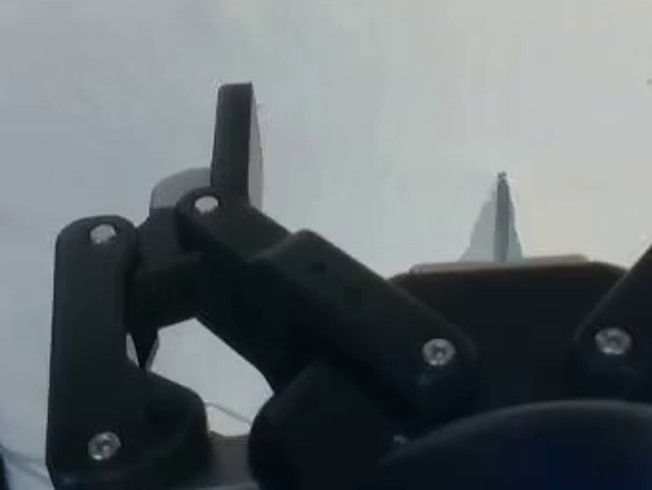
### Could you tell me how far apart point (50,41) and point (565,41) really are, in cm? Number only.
28.3

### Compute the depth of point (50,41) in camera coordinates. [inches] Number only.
25.4

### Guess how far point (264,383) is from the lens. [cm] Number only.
85.8

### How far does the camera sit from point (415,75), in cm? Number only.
65.6

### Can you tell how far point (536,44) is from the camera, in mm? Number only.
640

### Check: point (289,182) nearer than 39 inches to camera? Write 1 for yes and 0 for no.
1

